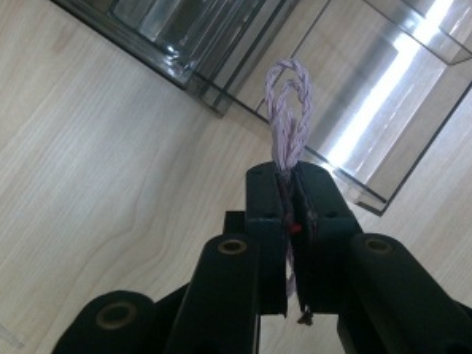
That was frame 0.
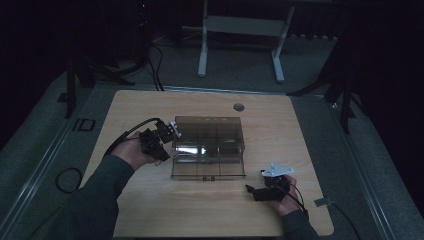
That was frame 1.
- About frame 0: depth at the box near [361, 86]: 222 millimeters
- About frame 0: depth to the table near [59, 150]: 240 millimeters
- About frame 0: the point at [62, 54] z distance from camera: 235 millimeters
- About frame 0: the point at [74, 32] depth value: 233 millimeters
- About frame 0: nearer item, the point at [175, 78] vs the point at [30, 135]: The point at [175, 78]
